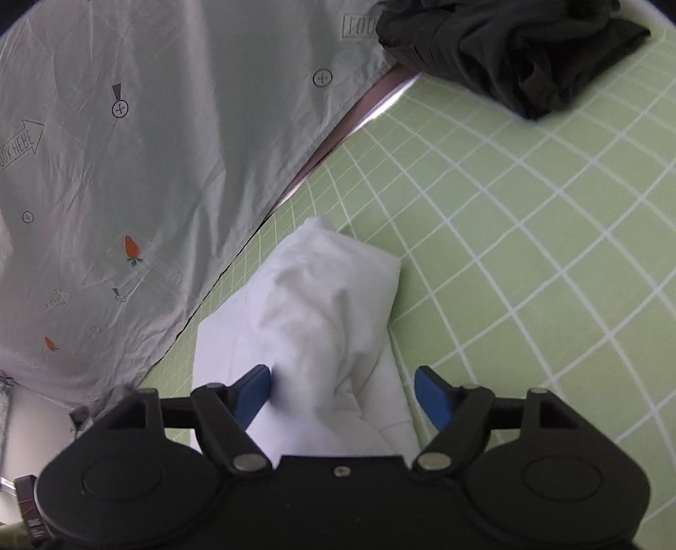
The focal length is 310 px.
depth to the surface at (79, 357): 65.8 cm.
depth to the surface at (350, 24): 30.3 cm.
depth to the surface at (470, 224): 20.8 cm.
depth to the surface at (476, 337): 17.1 cm.
